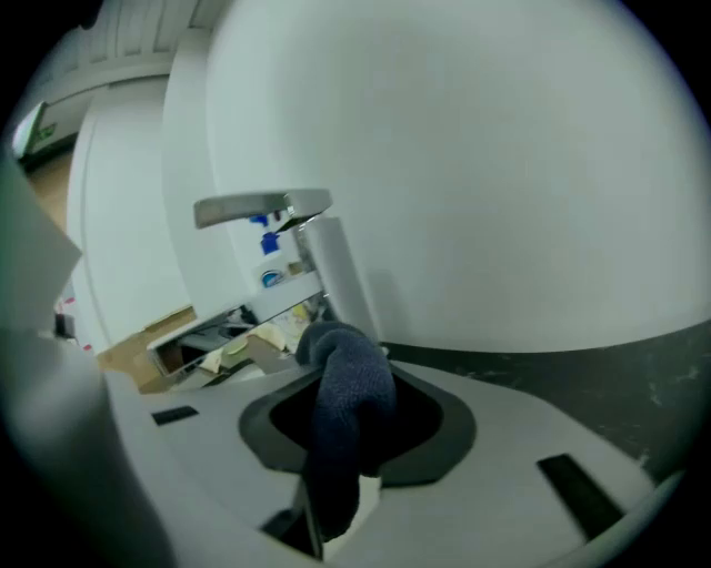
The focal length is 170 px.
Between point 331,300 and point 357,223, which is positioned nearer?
point 331,300

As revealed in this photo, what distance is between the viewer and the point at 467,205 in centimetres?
10.8

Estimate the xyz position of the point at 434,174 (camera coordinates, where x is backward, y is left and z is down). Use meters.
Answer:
(-0.114, -0.063, -0.084)

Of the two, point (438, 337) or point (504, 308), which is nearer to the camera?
point (504, 308)

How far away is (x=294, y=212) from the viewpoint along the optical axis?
0.351 ft

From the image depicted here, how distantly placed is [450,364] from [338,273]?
0.13 m

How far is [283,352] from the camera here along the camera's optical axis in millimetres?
244

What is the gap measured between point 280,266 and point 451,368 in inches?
7.82

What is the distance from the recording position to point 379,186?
149 mm

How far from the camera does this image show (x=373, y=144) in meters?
0.13

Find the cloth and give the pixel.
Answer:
(349,388)

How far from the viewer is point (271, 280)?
184mm

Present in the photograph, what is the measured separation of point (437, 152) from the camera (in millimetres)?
105

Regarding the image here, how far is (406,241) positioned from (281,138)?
9.44 inches

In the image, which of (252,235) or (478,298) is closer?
(478,298)

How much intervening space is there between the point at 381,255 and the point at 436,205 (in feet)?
0.25

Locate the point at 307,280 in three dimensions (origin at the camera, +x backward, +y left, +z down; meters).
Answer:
(-0.111, 0.033, 0.000)

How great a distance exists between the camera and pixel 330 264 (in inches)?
4.99
